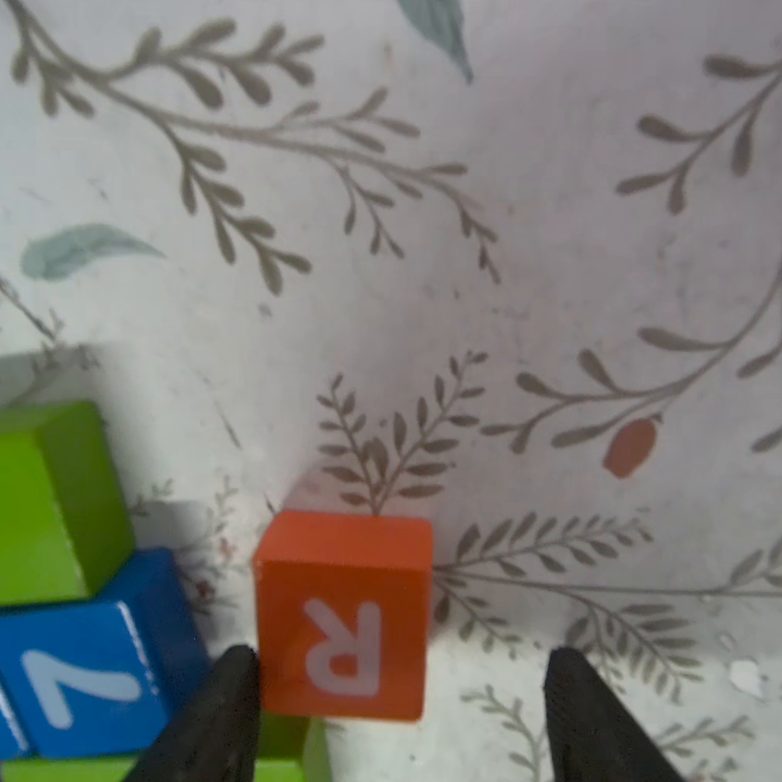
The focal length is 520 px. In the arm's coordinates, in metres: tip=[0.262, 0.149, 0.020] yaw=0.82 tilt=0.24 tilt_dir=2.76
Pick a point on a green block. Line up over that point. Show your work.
Green block: pixel (1, 484)
Spot straight below the gripper: (404, 685)
Error right in the image: about -0.065 m
Error up in the image: about 0.036 m
Image right, in the arm's axes = (cos(yaw), sin(yaw)) = (cos(0.82), sin(0.82)) = (0.682, 0.731)
Image up, in the arm's axes = (-sin(yaw), cos(yaw)) = (-0.731, 0.682)
Move = error right * image right + error up * image up = -0.065 * (0.682, 0.731) + 0.036 * (-0.731, 0.682) = (-0.071, -0.023) m
Goal = tip + move = (0.262, 0.149) + (-0.071, -0.023) = (0.191, 0.126) m
Length of the move = sqrt((-0.071)^2 + (-0.023)^2) = 0.075 m
Lined up before the move (within 0.02 m)? 0.075 >= 0.02, so no
